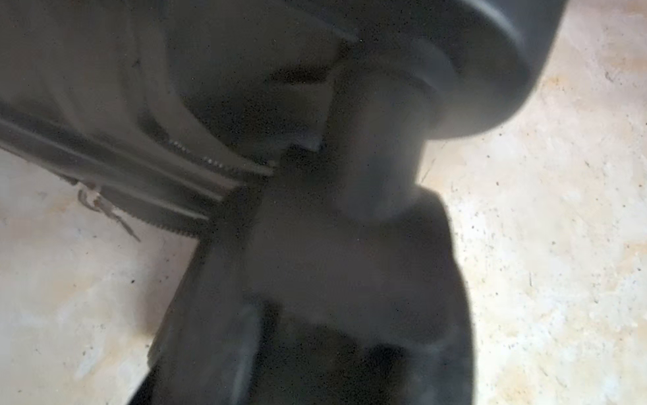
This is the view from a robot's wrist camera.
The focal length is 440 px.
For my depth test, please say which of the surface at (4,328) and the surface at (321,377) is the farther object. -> The surface at (4,328)
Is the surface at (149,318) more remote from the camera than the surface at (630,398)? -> No
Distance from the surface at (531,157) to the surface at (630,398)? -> 15.7 cm
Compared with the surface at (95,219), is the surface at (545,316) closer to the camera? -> No
